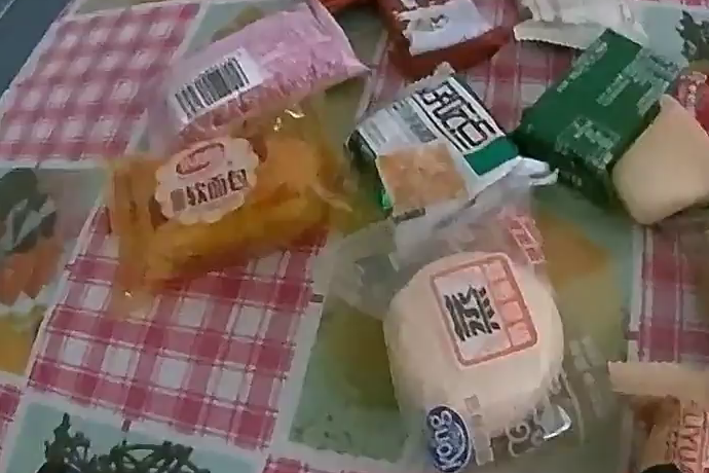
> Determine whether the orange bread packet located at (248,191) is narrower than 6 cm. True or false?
true
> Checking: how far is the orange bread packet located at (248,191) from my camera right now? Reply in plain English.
From the viewpoint of this photo, the orange bread packet located at (248,191) is 22.6 cm away.
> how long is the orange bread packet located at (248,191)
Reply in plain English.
The object referred to as the orange bread packet located at (248,191) is roughly 9.3 cm long.
